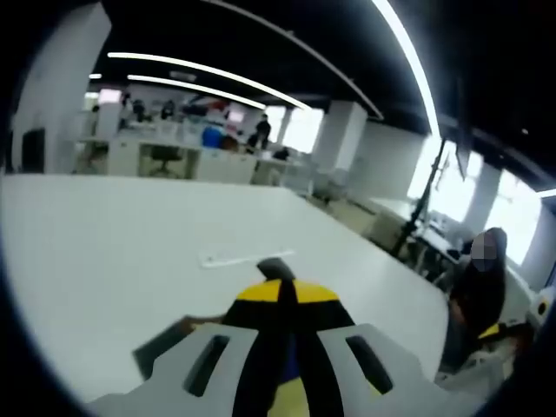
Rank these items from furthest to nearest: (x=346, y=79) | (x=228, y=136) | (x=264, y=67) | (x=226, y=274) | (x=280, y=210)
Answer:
(x=264, y=67)
(x=346, y=79)
(x=228, y=136)
(x=280, y=210)
(x=226, y=274)

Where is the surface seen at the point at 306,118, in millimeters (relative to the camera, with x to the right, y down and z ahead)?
(635, -2574, 5166)

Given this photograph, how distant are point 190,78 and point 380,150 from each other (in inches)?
237.31

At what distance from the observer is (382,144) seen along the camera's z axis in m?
4.24

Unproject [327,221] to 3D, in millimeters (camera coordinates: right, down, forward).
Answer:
(212, 91, 900)

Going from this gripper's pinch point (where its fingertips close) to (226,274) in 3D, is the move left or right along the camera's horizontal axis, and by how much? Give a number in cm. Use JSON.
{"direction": "left", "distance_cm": 13.0}

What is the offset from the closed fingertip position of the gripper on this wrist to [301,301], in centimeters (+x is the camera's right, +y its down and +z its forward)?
(1.1, 0.0, -3.8)

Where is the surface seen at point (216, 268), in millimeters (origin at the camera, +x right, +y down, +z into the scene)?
(-158, 149, 388)

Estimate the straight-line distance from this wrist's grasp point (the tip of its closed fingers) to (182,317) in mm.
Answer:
251

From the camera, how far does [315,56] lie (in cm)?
233.4

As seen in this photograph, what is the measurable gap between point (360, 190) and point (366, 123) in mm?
1928

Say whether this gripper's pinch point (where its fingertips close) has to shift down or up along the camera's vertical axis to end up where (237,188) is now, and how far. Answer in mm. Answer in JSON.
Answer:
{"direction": "up", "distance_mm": 128}

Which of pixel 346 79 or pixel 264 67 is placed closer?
pixel 346 79

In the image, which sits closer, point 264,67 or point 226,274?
point 226,274

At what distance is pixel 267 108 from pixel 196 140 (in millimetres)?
4811

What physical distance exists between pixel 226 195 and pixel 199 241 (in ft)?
1.31

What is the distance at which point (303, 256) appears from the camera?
0.55m

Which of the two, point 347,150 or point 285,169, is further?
point 347,150

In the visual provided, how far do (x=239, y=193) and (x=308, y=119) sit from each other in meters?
4.96

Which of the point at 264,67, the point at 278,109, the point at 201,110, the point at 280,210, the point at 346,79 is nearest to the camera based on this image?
the point at 280,210

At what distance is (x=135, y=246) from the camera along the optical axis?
12.83 inches

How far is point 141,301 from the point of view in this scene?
8.60 inches

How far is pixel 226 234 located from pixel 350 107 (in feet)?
14.16

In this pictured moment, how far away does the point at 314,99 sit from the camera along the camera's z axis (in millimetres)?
4532

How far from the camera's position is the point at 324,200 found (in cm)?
343.8

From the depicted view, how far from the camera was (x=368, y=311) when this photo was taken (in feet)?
1.23

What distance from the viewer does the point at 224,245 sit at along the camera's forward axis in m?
0.48
